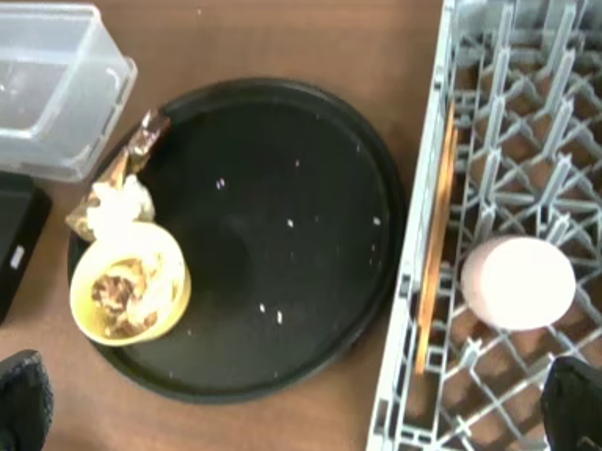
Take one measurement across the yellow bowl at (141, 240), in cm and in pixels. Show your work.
Physical size ≈ 12.0 cm
Edge pixels: (70, 304), (185, 266)
Size in pixels = √((185 − 70)² + (304 − 266)²) = 121 px
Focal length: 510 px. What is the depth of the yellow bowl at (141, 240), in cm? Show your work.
Distance = focal length × physical size / size in pixels = 510 × 12.0 / 121 = 50.6 cm
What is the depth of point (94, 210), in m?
0.550
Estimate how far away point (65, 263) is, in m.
0.573
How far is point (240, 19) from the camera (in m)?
0.689
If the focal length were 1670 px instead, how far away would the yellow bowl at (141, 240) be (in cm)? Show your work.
Distance = focal length × physical size / size in pixels = 1670 × 12.0 / 121 = 165.6 cm
